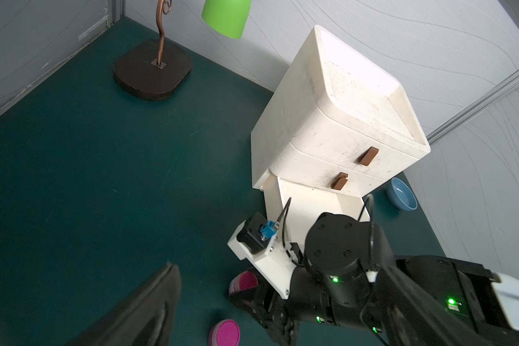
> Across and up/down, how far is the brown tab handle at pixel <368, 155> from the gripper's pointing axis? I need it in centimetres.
15.0 to the right, 5.9 down
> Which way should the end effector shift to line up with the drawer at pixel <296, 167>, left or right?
right
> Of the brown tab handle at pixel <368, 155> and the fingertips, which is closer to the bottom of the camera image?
the fingertips
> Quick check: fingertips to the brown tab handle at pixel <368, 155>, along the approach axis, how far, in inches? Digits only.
9.8
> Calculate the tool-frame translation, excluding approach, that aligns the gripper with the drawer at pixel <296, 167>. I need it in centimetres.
3.2 to the right, 8.9 down
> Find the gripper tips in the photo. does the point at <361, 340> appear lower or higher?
lower
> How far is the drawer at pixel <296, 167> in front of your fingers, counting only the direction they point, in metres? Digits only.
0.267
